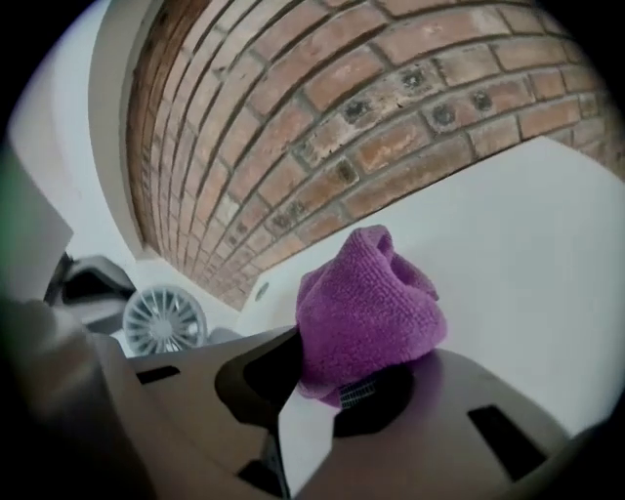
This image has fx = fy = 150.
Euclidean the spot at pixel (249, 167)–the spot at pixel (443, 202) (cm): 33
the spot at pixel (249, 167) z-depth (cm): 25
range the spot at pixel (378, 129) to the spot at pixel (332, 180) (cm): 11
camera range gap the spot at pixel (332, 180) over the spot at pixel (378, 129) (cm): 7
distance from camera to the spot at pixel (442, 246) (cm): 14
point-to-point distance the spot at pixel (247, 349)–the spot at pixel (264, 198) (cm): 29
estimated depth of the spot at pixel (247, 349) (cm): 6
